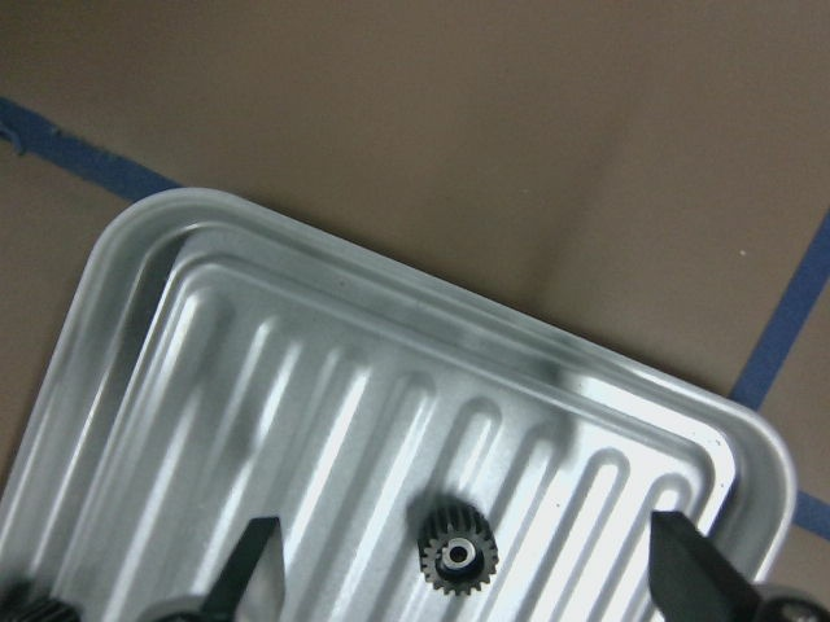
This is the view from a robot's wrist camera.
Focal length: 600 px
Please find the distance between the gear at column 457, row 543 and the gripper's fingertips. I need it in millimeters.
roughly 8mm
